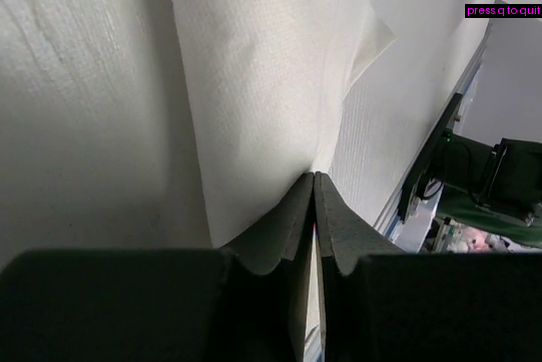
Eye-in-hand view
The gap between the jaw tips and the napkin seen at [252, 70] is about 54 millimeters.
